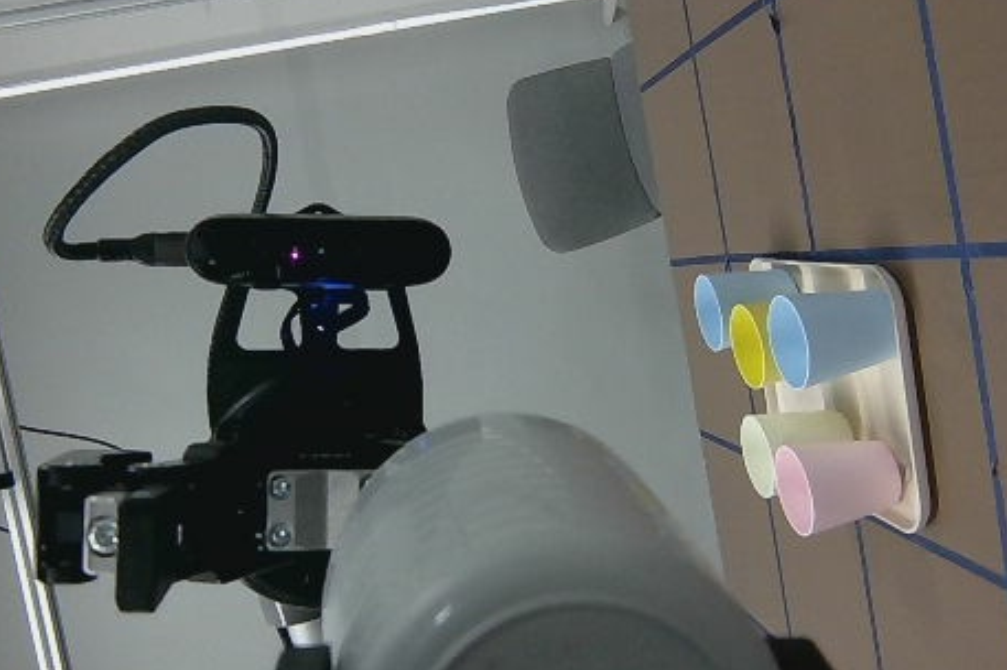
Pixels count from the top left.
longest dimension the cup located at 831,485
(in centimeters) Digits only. 10
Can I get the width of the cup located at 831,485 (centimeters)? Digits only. 7
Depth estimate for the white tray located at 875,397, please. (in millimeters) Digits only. 859
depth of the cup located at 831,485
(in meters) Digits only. 0.83
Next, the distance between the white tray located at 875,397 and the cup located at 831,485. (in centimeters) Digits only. 9
